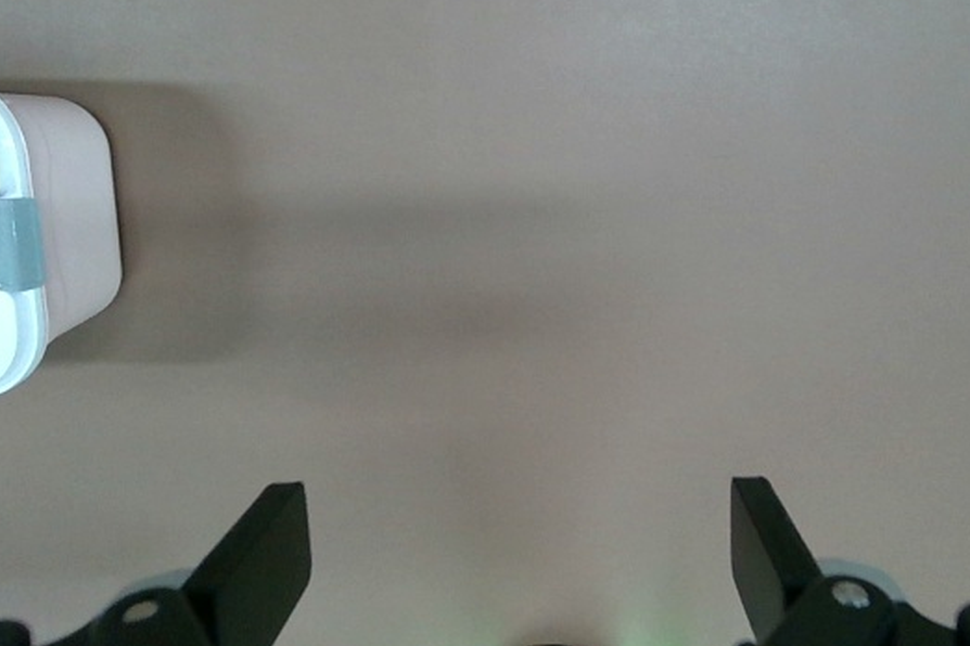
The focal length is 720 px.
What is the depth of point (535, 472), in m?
0.68
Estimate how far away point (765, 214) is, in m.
0.62
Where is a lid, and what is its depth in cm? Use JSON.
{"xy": [10, 320], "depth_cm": 50.5}
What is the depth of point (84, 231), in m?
0.58
